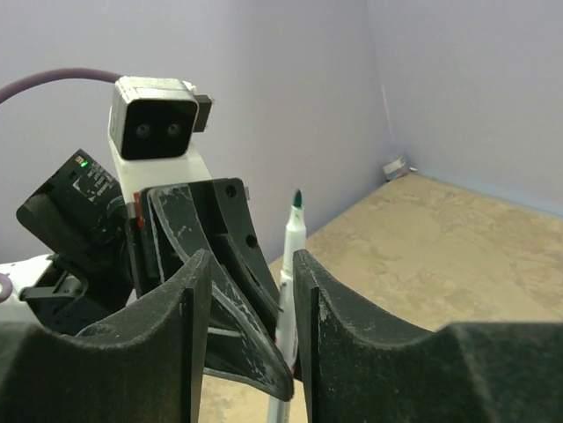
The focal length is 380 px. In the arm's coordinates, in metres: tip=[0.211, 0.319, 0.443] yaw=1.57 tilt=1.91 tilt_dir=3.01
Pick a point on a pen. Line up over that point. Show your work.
Pen: pixel (286, 334)
Where the gripper would land: (286, 326)
Offset right in the image ≈ -0.001 m
Offset up in the image ≈ -0.003 m
Image right, in the arm's axes = (cos(yaw), sin(yaw)) = (cos(1.57), sin(1.57)) = (0.001, 1.000)
Image up, in the arm's axes = (-sin(yaw), cos(yaw)) = (-1.000, 0.001)
Move = offset right × image right + offset up × image up = -0.001 × (0.001, 1.000) + (-0.003) × (-1.000, 0.001) = (0.003, -0.001) m
Goal = tip + move = (0.211, 0.319) + (0.003, -0.001) = (0.214, 0.318) m
Distance to move = √(0.003² + (-0.001)²) = 0.003 m
Already lined up (within 0.02 m)? 0.003 < 0.02, so yes
